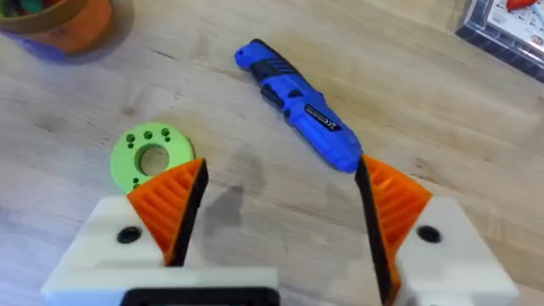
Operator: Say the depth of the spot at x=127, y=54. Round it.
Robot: roughly 39 centimetres
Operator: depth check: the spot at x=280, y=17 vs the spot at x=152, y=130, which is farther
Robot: the spot at x=280, y=17
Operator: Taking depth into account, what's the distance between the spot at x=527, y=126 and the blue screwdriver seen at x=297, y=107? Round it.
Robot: roughly 35 centimetres
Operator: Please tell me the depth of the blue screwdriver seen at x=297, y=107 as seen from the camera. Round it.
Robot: roughly 37 centimetres
